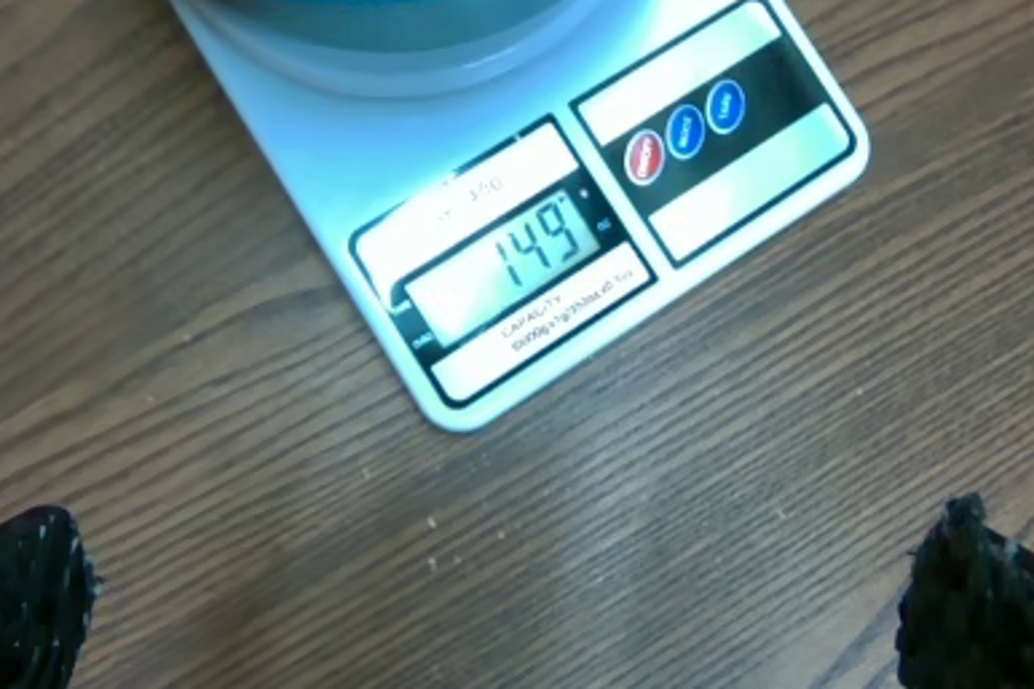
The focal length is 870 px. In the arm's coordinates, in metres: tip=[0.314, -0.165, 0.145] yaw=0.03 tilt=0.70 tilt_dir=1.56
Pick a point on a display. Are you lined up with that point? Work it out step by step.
Display: pixel (539, 245)
Where the gripper would land if it went straight down: (494, 506)
Gap right in the image ≈ 0.012 m
Gap up in the image ≈ 0.071 m
Image right, in the arm's axes = (cos(yaw), sin(yaw)) = (cos(0.03), sin(0.03)) = (1.000, 0.030)
Image up, in the arm's axes = (-sin(yaw), cos(yaw)) = (-0.030, 1.000)
Move = gap right × image right + gap up × image up = 0.012 × (1.000, 0.030) + 0.071 × (-0.030, 1.000) = (0.010, 0.071) m
Goal = tip + move = (0.314, -0.165) + (0.010, 0.071) = (0.324, -0.094) m
Length of the move = √(0.010² + 0.071²) = 0.072 m
Lined up (within 0.02 m)? 0.072 ≥ 0.02, so no
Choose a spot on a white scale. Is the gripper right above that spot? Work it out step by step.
White scale: pixel (545, 170)
Where the gripper would land if it went straight down: (494, 506)
Gap right in the image ≈ 0.013 m
Gap up in the image ≈ 0.092 m
Image right, in the arm's axes = (cos(yaw), sin(yaw)) = (cos(0.03), sin(0.03)) = (1.000, 0.030)
Image up, in the arm's axes = (-sin(yaw), cos(yaw)) = (-0.030, 1.000)
Move = gap right × image right + gap up × image up = 0.013 × (1.000, 0.030) + 0.092 × (-0.030, 1.000) = (0.010, 0.092) m
Goal = tip + move = (0.314, -0.165) + (0.010, 0.092) = (0.324, -0.073) m
Length of the move = √(0.010² + 0.092²) = 0.093 m
Lined up (within 0.02 m)? 0.093 ≥ 0.02, so no
